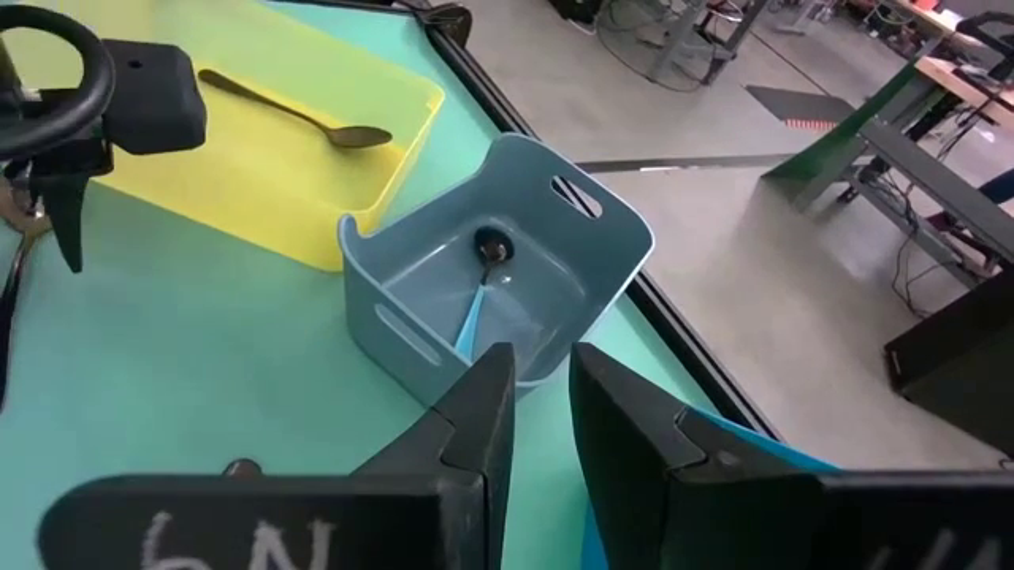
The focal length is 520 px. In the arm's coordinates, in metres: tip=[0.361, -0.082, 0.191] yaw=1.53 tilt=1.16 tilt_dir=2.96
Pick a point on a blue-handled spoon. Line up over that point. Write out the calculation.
Blue-handled spoon: pixel (480, 288)
Spot straight below the gripper: below the image
Offset right in the image ≈ 0.029 m
Offset up in the image ≈ 0.200 m
Image right, in the arm's axes = (cos(yaw), sin(yaw)) = (cos(1.53), sin(1.53)) = (0.041, 0.999)
Image up, in the arm's axes = (-sin(yaw), cos(yaw)) = (-0.999, 0.041)
Move = offset right × image right + offset up × image up = 0.029 × (0.041, 0.999) + 0.200 × (-0.999, 0.041) = (-0.199, 0.037) m
Target = tip + move = (0.361, -0.082) + (-0.199, 0.037) = (0.162, -0.045) m
Length of the move = √((-0.199)² + 0.037²) = 0.202 m
Lined up before moving (within 0.02 m)? 0.202 ≥ 0.02, so no
